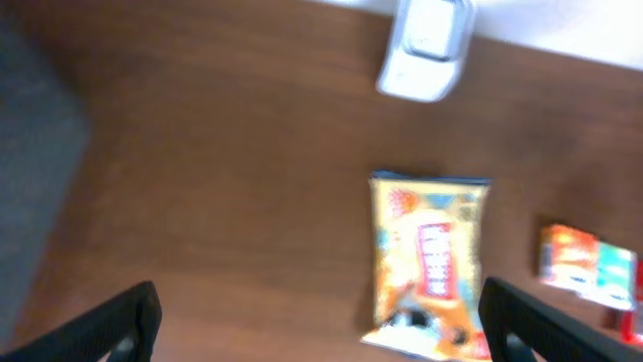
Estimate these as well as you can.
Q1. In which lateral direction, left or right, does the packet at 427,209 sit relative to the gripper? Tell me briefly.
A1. Should be right.

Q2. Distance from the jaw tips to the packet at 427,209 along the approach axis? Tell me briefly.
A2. 11.0 inches or so.

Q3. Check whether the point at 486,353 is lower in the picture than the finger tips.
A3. Yes.

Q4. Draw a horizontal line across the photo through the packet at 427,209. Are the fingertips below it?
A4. Yes.

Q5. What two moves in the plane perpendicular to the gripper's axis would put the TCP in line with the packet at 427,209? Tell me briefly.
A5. Go 5.2 inches to the right and 5.5 inches down.

